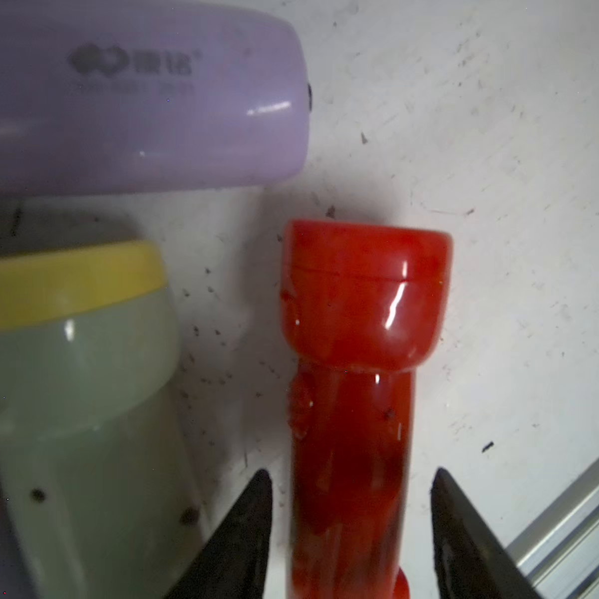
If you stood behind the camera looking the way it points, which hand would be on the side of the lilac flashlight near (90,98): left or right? Left.
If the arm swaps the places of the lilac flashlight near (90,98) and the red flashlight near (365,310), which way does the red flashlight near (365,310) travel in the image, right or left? Left.
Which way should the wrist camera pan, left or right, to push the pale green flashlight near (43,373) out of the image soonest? Right.
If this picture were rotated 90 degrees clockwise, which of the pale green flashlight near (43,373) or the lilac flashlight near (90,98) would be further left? The pale green flashlight.
